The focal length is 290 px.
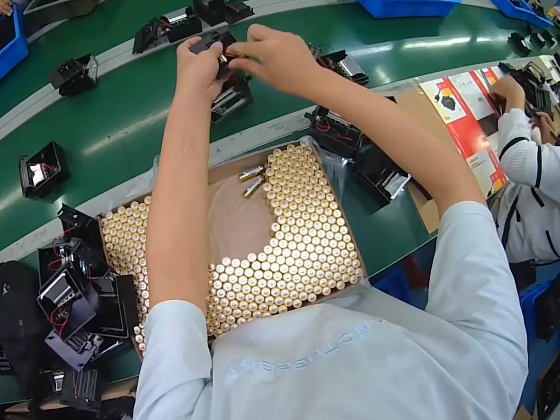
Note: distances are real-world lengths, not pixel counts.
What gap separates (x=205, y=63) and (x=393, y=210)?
16.33 inches

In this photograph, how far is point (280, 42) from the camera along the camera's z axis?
345mm

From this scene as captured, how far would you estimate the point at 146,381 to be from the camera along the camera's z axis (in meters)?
0.229

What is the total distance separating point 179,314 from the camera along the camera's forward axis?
0.924 feet

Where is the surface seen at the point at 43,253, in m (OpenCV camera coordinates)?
(-0.399, 0.072, 0.368)

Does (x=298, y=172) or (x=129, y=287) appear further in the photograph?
(x=298, y=172)

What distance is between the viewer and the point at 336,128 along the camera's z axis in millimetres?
495

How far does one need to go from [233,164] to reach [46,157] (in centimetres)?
41.5

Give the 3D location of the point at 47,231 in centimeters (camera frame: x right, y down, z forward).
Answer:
(-46.6, 4.0, 44.7)

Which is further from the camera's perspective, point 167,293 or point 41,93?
point 41,93

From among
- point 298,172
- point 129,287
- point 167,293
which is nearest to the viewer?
point 167,293

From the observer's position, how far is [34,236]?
43.6 centimetres

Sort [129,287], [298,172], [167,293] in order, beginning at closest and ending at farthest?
[167,293] → [129,287] → [298,172]

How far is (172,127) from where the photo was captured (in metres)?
0.359

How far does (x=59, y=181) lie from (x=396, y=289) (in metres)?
1.148

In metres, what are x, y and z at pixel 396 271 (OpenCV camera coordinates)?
(0.453, 0.230, 1.035)

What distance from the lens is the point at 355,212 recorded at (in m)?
0.526

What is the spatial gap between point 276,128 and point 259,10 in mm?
379

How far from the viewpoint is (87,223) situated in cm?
38.5

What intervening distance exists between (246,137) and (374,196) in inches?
10.32

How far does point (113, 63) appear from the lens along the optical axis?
55.8cm

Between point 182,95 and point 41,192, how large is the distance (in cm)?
38.5
